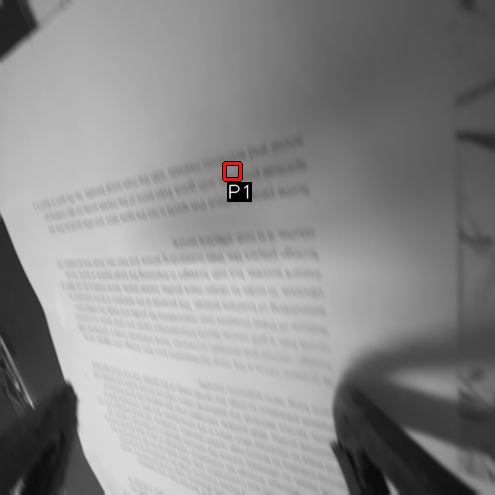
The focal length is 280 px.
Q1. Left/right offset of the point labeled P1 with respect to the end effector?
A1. About 0.9 cm right, I think.

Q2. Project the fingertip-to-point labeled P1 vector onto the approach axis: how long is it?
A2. I'd say 3.0 cm.

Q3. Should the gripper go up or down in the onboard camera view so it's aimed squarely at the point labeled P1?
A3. I'd say up.

